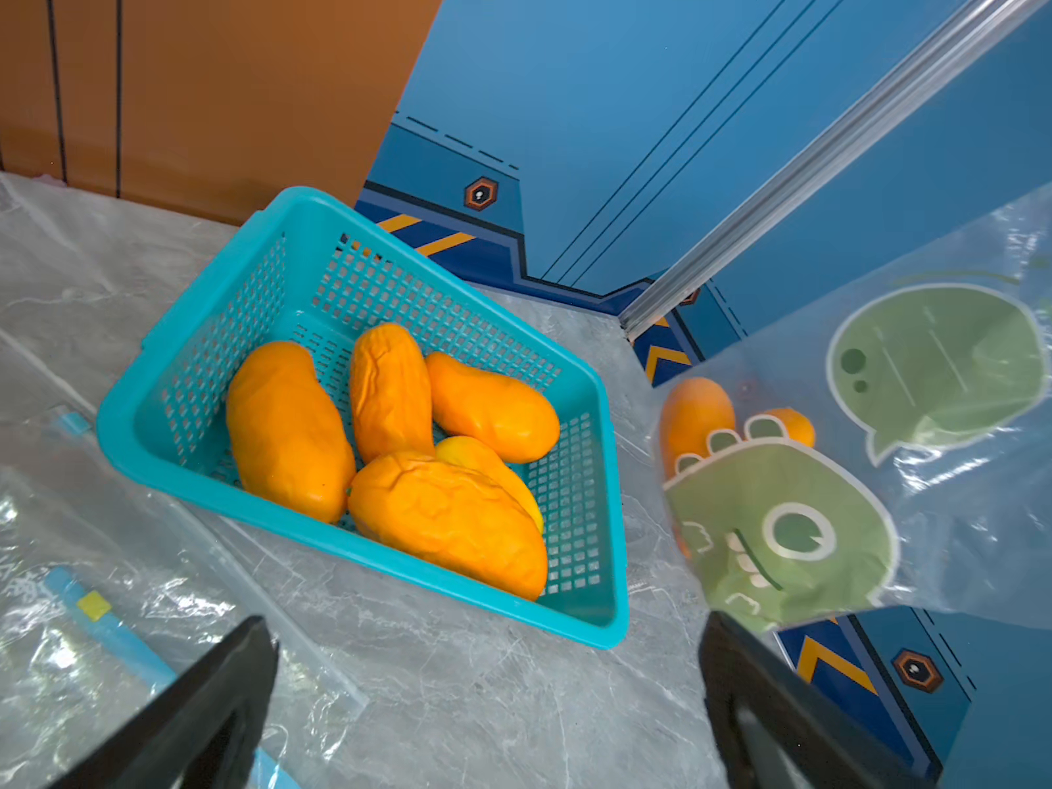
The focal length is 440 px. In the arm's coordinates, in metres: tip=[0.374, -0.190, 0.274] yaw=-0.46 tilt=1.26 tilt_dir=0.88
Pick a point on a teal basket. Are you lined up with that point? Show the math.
Teal basket: pixel (313, 275)
Spot straight below the gripper: (239, 738)
Offset right in the image ≈ -0.056 m, ignoring height (the point only appears right of the landing spot because of the viewpoint)
Offset up in the image ≈ 0.313 m
Image right, in the arm's axes = (cos(yaw), sin(yaw)) = (cos(-0.46), sin(-0.46)) = (0.896, -0.444)
Image up, in the arm's axes = (-sin(yaw), cos(yaw)) = (0.444, 0.896)
Move = offset right × image right + offset up × image up = -0.056 × (0.896, -0.444) + 0.313 × (0.444, 0.896) = (0.089, 0.305) m
Goal = tip + move = (0.374, -0.190) + (0.089, 0.305) = (0.463, 0.115) m
Length of the move = √(0.089² + 0.305²) = 0.318 m
Lined up (within 0.02 m)? 0.318 ≥ 0.02, so no
